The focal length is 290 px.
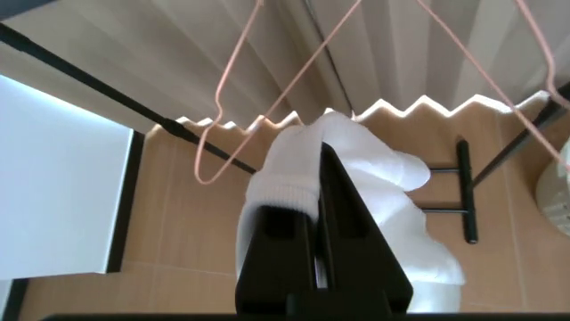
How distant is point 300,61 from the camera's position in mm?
1036

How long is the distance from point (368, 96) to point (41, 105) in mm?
1521

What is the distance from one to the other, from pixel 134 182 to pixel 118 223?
26.5 centimetres

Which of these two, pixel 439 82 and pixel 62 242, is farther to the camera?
pixel 62 242

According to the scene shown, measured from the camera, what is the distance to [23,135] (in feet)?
4.299

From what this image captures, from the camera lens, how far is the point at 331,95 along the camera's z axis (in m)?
1.162

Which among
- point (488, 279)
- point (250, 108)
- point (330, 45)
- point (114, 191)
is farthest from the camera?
point (114, 191)

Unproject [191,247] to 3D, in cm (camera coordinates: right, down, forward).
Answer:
(-48.7, 46.5, 155.9)

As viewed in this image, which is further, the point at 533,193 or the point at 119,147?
the point at 119,147

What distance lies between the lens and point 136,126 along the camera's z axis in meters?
1.783

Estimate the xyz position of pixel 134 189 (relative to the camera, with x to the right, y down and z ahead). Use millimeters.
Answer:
(-935, 180, 1825)

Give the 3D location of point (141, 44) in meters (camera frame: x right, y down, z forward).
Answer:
(-0.465, -0.384, 0.951)

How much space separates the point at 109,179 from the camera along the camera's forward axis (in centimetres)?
169.0

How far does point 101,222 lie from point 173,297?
0.599 metres

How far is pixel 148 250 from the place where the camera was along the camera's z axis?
1668 millimetres

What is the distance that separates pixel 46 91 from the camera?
1380 millimetres

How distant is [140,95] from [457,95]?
137.6 centimetres

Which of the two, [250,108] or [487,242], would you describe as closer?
[487,242]

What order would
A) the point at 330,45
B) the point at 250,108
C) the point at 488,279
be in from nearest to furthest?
the point at 330,45 < the point at 488,279 < the point at 250,108

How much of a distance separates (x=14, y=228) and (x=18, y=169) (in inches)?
10.25

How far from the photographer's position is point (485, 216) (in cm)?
109.1

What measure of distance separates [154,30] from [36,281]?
6.555ft

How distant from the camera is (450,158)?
3.907 feet
